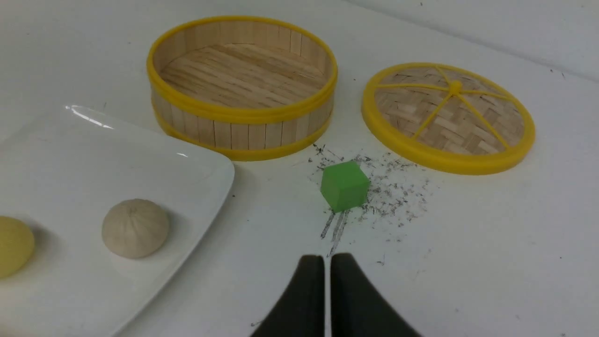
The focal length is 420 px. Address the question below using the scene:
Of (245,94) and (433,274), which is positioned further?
(245,94)

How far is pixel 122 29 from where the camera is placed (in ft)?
2.179

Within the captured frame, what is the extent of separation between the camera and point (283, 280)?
36.3 centimetres

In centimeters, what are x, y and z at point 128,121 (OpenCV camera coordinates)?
(-21.2, -6.4, 50.1)

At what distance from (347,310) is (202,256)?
1.011 feet

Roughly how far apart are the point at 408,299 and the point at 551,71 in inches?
21.17

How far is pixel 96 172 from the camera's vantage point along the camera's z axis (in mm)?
430

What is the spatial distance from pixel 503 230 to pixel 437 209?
66 millimetres

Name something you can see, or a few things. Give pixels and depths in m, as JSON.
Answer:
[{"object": "plate", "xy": [70, 154], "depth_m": 0.445}]

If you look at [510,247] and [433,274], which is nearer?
[433,274]

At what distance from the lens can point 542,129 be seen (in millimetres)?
571

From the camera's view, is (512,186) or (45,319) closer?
(45,319)

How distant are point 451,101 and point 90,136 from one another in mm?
424

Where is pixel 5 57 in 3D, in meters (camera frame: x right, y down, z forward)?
(-0.412, -0.162, 0.577)

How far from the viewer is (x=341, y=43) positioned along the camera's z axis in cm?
70.4

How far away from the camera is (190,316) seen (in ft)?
1.088

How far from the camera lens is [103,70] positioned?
57.5 centimetres

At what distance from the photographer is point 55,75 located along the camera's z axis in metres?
0.556
